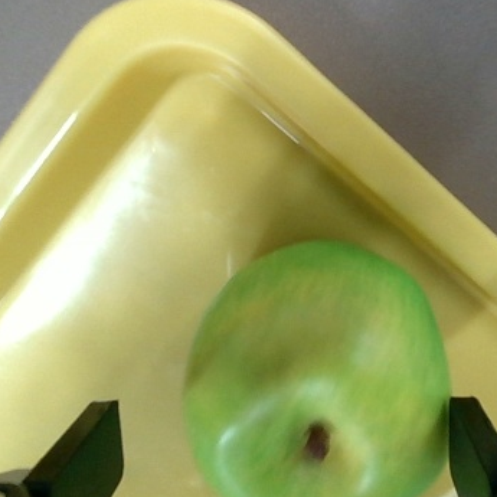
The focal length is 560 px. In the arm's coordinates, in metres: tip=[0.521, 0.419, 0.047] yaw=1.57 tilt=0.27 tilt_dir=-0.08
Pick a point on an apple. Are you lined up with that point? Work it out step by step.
Apple: pixel (317, 425)
Where the gripper would land: (286, 409)
Offset right in the picture ~ 0.010 m
Offset up in the picture ~ 0.014 m, ignoring height (the point only appears below the landing spot because of the viewpoint)
Picture right, in the arm's axes = (cos(yaw), sin(yaw)) = (cos(1.57), sin(1.57)) = (0.001, 1.000)
Picture up, in the arm's axes = (-sin(yaw), cos(yaw)) = (-1.000, 0.001)
Move = offset right * picture right + offset up * picture up = 0.010 * (0.001, 1.000) + 0.014 * (-1.000, 0.001) = (-0.014, 0.010) m
New position = tip + move = (0.521, 0.419) + (-0.014, 0.010) = (0.507, 0.429) m
Length of the move = sqrt((-0.014)**2 + 0.010**2) = 0.017 m
Lined up (within 0.02 m)? 0.017 < 0.02, so yes
